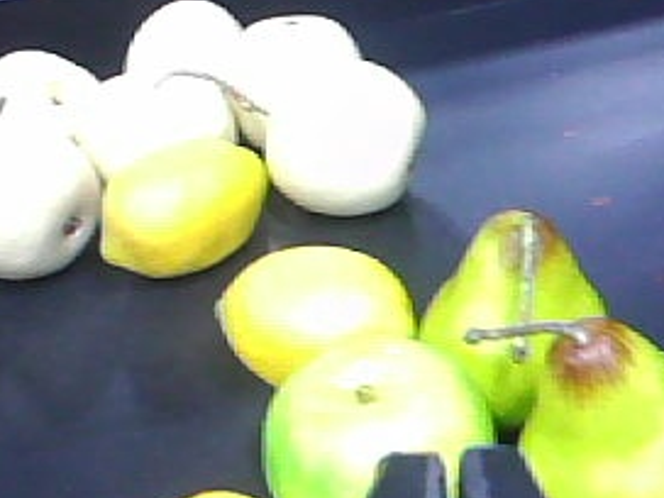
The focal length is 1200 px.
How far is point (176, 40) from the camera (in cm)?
71.2
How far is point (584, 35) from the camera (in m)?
0.794
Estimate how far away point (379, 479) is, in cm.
10.6
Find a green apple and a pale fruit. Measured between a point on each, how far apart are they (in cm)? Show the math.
Green apple: at (367, 399), depth ≈ 41.4 cm
Pale fruit: at (308, 299), depth ≈ 49.2 cm
Gap in the image plane ≈ 4.2 cm
Depth gap = 49.2 − 41.4 = 7.8 cm
Distance = √(gap in the image plane² + depth gap²) = √(4.2² + 7.8²) = 8.9 cm
